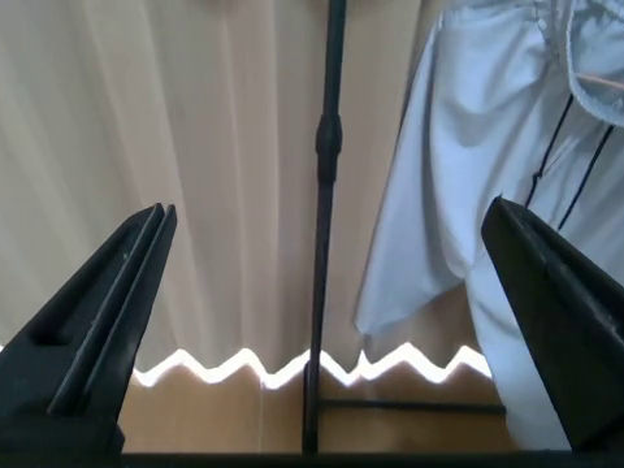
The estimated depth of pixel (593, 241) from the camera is 21.5 inches.
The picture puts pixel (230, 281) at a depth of 36.9 inches.
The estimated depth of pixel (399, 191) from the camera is 29.3 inches.
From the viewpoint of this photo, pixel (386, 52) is 24.1 inches away.
